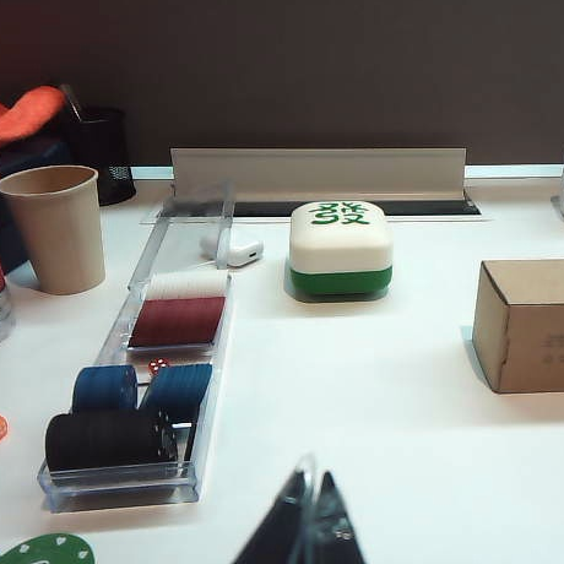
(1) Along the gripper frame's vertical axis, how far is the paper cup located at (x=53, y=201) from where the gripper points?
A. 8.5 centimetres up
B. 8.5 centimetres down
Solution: B.
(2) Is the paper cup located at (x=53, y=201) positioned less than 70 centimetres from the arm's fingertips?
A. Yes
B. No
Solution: A.
